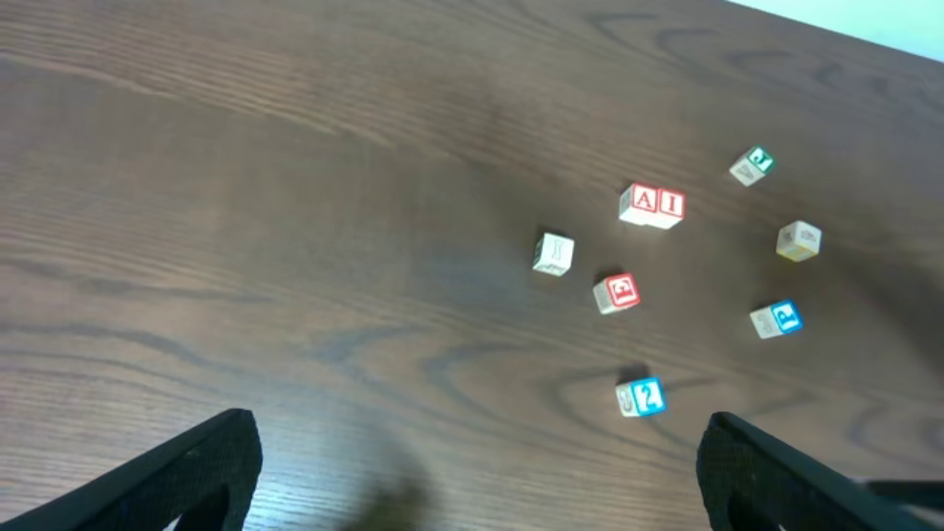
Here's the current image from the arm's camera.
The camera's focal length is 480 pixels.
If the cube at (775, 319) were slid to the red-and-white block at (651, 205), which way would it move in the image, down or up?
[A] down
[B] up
[B]
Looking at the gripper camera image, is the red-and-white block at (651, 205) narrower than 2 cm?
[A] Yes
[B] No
[B]
